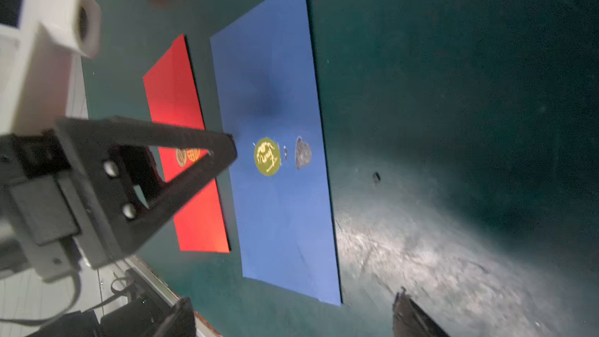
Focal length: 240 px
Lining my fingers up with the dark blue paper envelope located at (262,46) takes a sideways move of 2 cm to the left.
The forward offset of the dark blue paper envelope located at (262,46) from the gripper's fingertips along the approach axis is 15 cm.
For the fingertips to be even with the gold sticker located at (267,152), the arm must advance 13 cm.
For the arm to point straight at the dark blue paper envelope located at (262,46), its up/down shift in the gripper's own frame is 9 cm up.
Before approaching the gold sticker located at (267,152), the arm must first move 2 cm to the left and 1 cm up.
